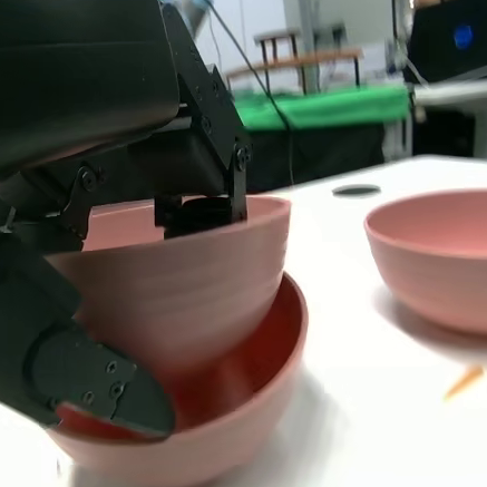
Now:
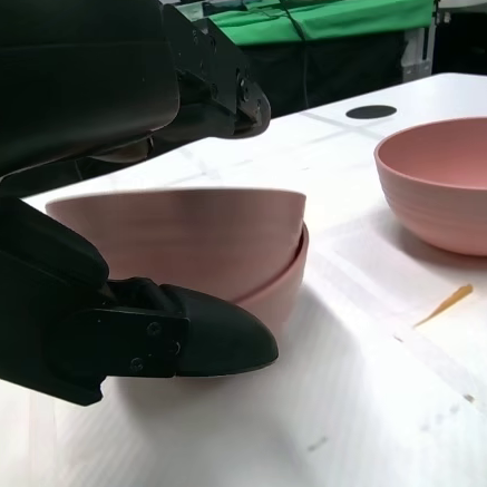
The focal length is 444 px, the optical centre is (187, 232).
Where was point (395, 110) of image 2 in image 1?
[379, 190]
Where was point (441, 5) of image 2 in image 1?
[416, 101]
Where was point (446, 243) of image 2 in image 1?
[449, 318]
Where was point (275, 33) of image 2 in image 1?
[262, 120]
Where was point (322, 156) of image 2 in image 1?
[310, 231]
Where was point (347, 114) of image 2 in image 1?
[333, 191]
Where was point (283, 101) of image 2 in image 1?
[271, 182]
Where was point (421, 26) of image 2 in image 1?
[399, 117]
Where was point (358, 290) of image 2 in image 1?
[355, 370]
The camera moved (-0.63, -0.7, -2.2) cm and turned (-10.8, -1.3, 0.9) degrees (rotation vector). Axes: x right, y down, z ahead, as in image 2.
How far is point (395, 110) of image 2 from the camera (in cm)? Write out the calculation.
Match in image 1: (379, 190)
Lens distortion: small
Without the rotation = (379, 190) rotated by (10.8, 1.3, -0.9) degrees = (397, 99)
Disparity in y = 99 - 110 = -11 px
Pixels from centre = 99 - 232 = -133 px
Depth = (focal length × move down - pixels from centre × move ahead) / disparity = (444 × (-0.7) - (-133) × (-2.2)) / (-11) = (-310.8 - 292.6) / (-11) = -603.4 / (-11) = 54.9 cm
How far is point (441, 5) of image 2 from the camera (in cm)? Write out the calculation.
Match in image 1: (416, 101)
Lens distortion: small
Without the rotation = (416, 101) rotated by (10.8, 1.3, -0.9) degrees = (445, -3)
Disparity in y = -3 - 5 = -8 px, too small to triangulate
Depth ≈ 115.7 cm
